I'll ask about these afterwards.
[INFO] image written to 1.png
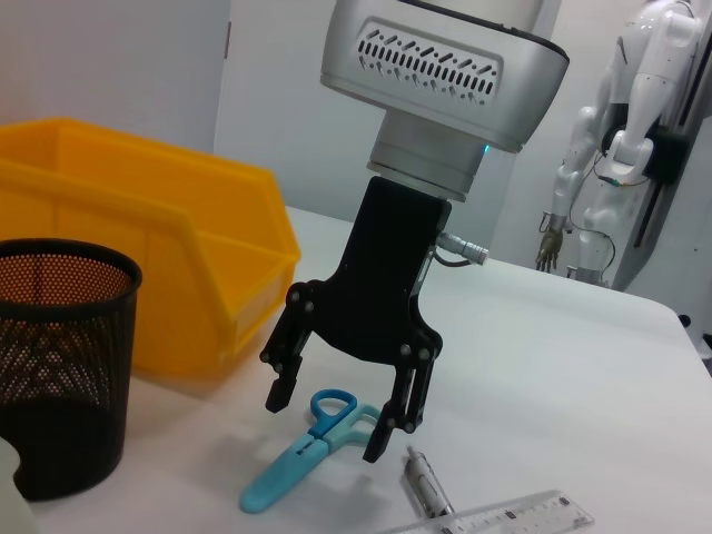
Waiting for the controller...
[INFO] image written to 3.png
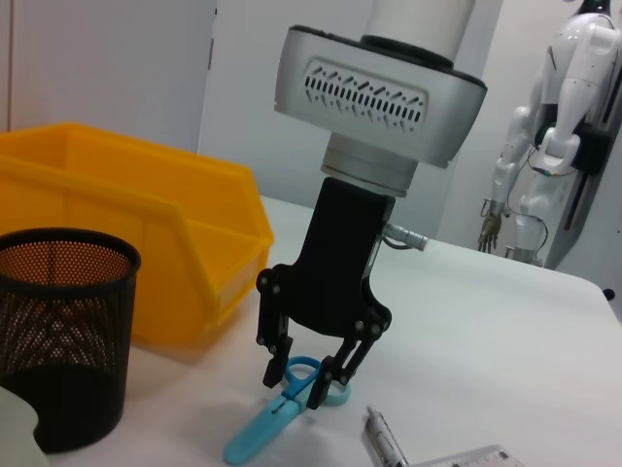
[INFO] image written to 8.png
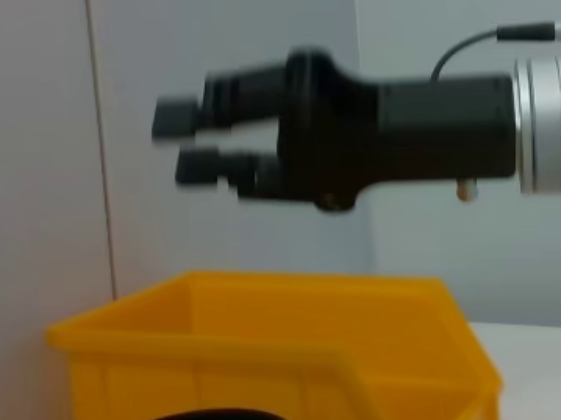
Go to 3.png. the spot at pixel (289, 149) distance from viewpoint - 0.897 m
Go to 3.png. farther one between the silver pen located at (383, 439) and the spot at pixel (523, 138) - The spot at pixel (523, 138)
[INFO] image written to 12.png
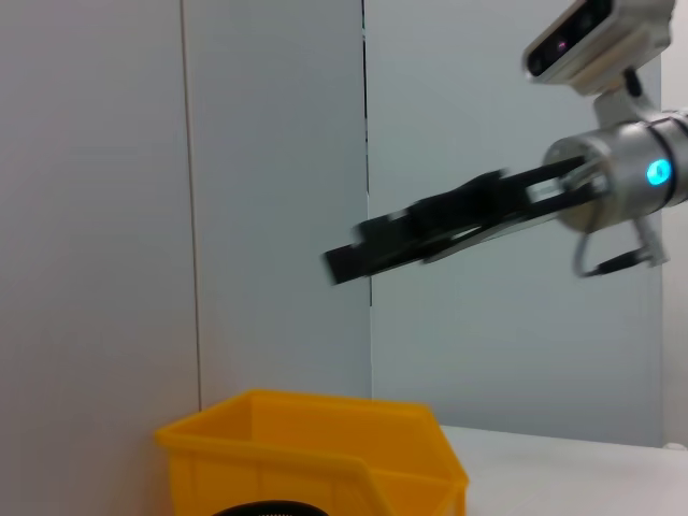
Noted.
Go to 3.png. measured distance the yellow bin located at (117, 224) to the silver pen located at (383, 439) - 0.233 m
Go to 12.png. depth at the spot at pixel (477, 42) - 0.889 m
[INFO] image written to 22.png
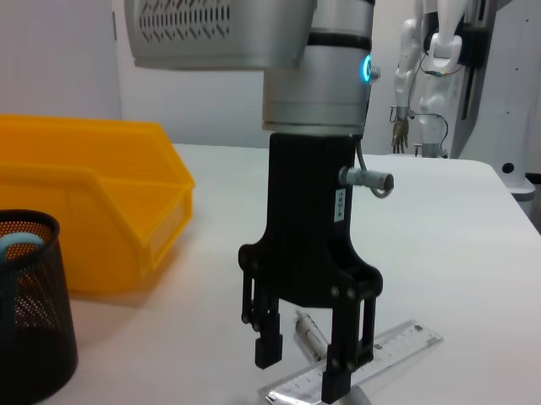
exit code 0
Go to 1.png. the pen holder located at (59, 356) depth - 0.302 m
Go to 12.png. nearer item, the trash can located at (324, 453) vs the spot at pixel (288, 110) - The trash can located at (324, 453)
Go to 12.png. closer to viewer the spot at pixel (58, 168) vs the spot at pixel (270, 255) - The spot at pixel (58, 168)
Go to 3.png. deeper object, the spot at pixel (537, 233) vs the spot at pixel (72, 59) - The spot at pixel (537, 233)
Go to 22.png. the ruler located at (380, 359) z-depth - 0.365 m
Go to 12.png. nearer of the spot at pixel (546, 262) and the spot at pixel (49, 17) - The spot at pixel (49, 17)
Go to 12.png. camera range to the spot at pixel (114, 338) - 0.512 m
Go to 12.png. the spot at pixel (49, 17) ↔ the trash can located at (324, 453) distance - 0.360 m
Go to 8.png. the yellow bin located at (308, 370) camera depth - 0.466 m
